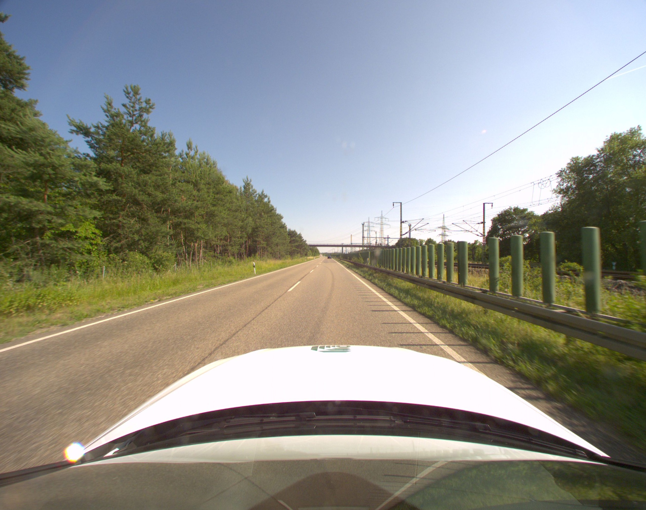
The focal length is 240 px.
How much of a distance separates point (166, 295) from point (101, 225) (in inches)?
329

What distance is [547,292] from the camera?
160 inches

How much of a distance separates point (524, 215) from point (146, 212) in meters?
79.3

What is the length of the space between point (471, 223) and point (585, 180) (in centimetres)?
1545

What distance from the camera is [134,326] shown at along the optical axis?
549cm

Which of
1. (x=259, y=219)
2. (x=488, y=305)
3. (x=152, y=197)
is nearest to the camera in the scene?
(x=488, y=305)

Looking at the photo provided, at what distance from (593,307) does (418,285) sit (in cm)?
618

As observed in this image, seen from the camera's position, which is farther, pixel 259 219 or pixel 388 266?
pixel 259 219

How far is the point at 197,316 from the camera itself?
20.5 ft

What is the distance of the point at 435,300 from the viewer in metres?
7.23

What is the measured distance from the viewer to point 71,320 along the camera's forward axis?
604 centimetres

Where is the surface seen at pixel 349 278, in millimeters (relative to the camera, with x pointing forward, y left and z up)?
(15926, -1413, -1644)

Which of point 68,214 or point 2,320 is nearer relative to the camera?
point 2,320

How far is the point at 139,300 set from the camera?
28.9 feet

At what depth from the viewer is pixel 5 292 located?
23.4 feet

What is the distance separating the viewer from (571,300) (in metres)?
3.57

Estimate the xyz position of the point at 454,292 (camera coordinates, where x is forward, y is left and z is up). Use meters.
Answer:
(6.42, -3.38, -1.03)

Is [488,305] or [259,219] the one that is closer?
[488,305]

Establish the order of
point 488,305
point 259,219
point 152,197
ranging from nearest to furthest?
1. point 488,305
2. point 152,197
3. point 259,219

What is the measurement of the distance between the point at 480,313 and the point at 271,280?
12065mm

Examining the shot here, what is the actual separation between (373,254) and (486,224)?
3347cm

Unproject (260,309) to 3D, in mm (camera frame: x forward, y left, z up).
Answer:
(6951, 1941, -1588)

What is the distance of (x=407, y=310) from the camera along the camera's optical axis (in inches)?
261
